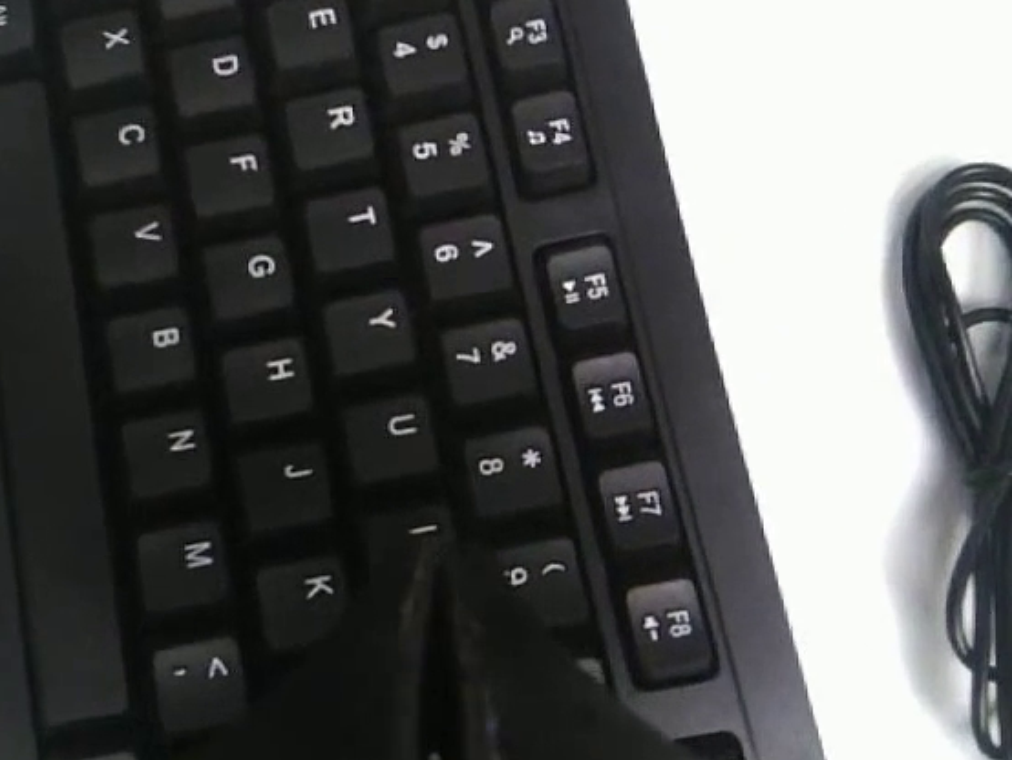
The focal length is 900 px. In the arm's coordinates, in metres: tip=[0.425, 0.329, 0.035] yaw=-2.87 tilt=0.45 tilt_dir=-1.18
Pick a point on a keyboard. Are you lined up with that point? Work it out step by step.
Keyboard: pixel (284, 291)
Going straight down, the gripper lands at: (441, 622)
Error right in the picture ≈ -0.029 m
Error up in the picture ≈ 0.056 m
Picture right, in the arm's axes = (cos(yaw), sin(yaw)) = (cos(-2.87), sin(-2.87)) = (-0.963, -0.268)
Picture up, in the arm's axes = (-sin(yaw), cos(yaw)) = (0.268, -0.963)
Move = error right * picture right + error up * picture up = -0.029 * (-0.963, -0.268) + 0.056 * (0.268, -0.963) = (0.043, -0.046) m
Target = tip + move = (0.425, 0.329) + (0.043, -0.046) = (0.468, 0.283) m
Distance to move = sqrt(0.043^2 + (-0.046)^2) = 0.063 m
Lined up (within 0.02 m)? 0.063 >= 0.02, so no
